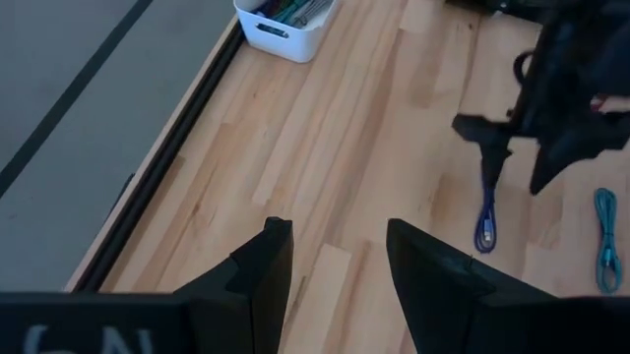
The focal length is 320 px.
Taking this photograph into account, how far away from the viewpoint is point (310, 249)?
44.2cm

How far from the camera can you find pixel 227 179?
47.1cm

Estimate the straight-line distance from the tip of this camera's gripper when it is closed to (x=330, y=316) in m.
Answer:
0.343

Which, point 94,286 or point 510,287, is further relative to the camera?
point 94,286

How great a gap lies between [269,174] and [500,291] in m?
0.430

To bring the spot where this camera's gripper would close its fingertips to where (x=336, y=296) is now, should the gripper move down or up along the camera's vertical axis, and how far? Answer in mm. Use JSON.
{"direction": "down", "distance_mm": 136}

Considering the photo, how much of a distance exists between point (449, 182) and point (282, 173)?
25.6 cm

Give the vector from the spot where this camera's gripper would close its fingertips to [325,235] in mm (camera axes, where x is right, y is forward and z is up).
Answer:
(1, 340, -59)

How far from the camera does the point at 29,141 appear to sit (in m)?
1.374

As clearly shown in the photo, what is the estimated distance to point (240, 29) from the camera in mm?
552

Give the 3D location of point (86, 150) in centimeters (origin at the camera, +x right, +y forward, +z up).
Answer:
(-100.6, 137.4, 12.7)

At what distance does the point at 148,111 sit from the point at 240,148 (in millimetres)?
1206

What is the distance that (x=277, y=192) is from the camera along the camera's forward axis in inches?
18.42

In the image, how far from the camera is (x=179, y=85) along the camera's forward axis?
59.80 inches

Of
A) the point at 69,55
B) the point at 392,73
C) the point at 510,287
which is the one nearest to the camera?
the point at 510,287

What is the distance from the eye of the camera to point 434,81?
1.806 feet

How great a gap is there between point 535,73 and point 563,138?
75 millimetres

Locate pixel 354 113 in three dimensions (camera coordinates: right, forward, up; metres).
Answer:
(0.062, 0.520, 0.109)

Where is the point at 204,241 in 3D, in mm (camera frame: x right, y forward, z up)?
(-156, 438, -85)

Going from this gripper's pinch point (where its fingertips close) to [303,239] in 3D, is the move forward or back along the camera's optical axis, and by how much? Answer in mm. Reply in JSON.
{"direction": "forward", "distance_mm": 337}

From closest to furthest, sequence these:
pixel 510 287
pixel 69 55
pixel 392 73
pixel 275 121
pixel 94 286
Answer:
pixel 510 287 → pixel 94 286 → pixel 275 121 → pixel 392 73 → pixel 69 55

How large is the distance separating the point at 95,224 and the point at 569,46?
1515mm

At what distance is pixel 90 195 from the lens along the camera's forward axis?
1.307 meters

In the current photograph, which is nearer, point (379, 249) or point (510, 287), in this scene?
point (510, 287)

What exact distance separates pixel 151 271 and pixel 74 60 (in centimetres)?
162.9

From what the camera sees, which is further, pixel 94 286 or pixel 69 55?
pixel 69 55

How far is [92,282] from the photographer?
0.404m
